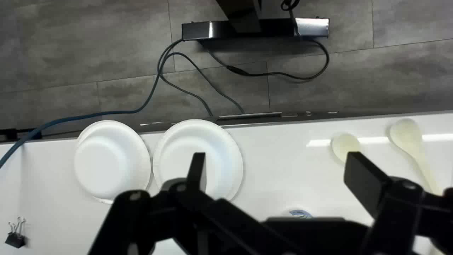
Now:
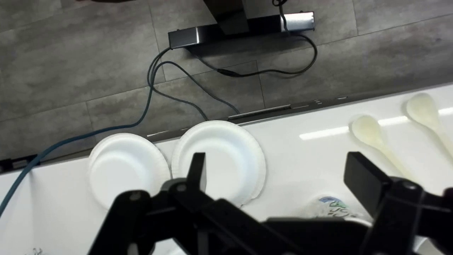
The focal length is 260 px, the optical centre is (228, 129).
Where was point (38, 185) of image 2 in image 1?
[29, 159]
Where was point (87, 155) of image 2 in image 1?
[77, 136]
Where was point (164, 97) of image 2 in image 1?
[171, 87]
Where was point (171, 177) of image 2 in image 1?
[151, 169]
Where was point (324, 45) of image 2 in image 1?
[337, 54]
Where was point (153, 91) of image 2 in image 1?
[161, 80]
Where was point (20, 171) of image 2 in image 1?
[14, 143]
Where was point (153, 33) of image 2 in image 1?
[168, 22]
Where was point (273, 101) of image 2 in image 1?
[278, 104]
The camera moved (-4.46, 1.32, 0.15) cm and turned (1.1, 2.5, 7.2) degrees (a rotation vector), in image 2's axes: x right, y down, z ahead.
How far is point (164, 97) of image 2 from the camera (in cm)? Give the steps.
In image 1: (171, 87)
Lens distortion: small
Without the rotation = (171, 87) rotated by (-1.1, -2.5, -7.2) degrees = (155, 100)
Shift in x = 155 − 164 = -9 px, too small to triangulate
Depth ≈ 126.8 cm
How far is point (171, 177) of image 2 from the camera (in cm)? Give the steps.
In image 1: (151, 169)
Lens distortion: small
Without the rotation = (151, 169) rotated by (-1.1, -2.5, -7.2) degrees = (144, 185)
Shift in x = 144 − 171 = -27 px
Pixels from centre = 144 − 228 = -84 px
Depth = (focal length × move right − pixels from centre × move ahead) ÷ shift = (260 × (-4.46) − (-84) × 0.15) ÷ (-27) = (-1159.6 − (-12.6)) ÷ (-27) = -1147 ÷ (-27) = 42.5 cm
